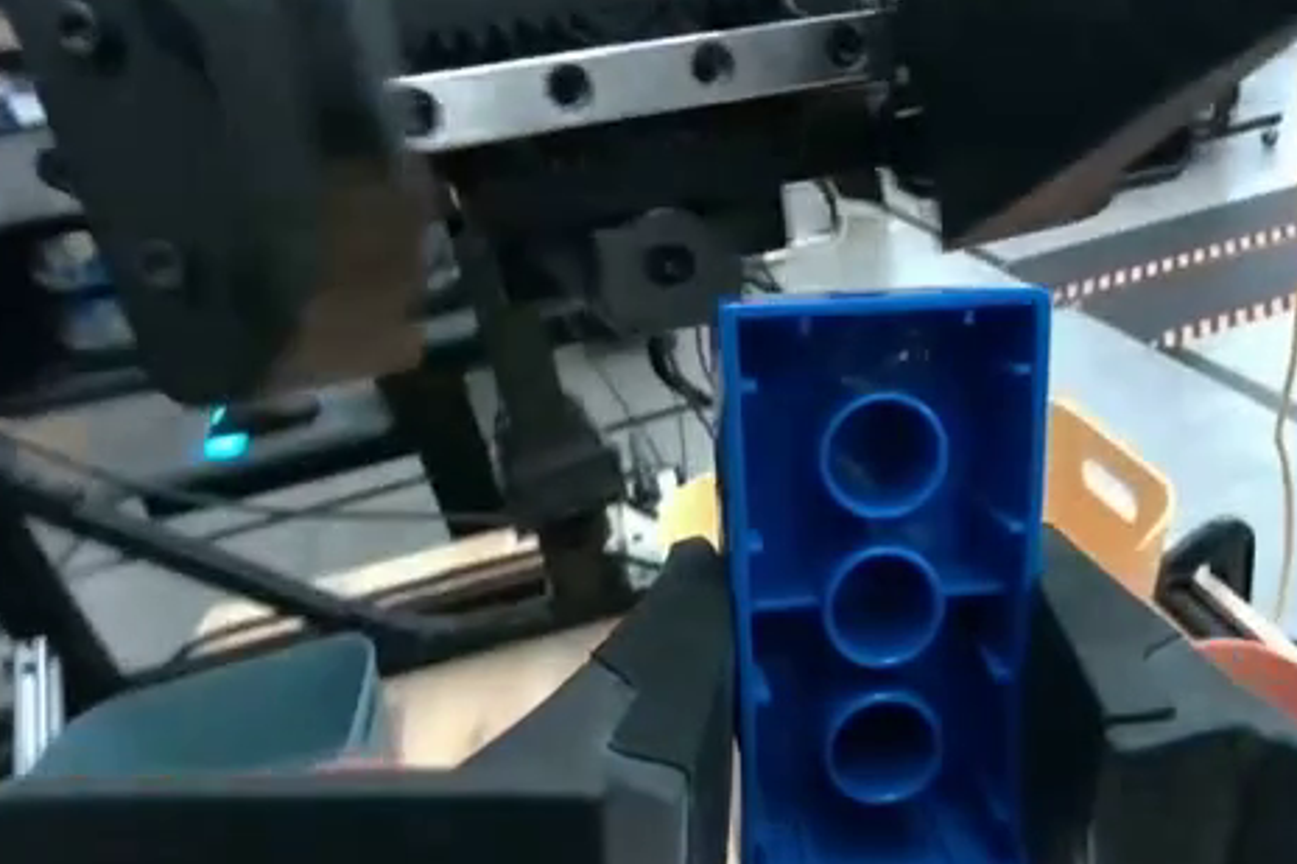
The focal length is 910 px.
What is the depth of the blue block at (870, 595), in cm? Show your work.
True span ≈ 2.8 cm
Opposite edges: (735, 598), (1032, 592)
Span in pixels = √((1032 − 735)² + (598 − 592)²) = 297 px
Depth = focal length × true span ÷ span in pixels = 910 × 2.8 ÷ 297 = 8.6 cm
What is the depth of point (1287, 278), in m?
2.966
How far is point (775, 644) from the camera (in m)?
0.092
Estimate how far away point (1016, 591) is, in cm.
8.5
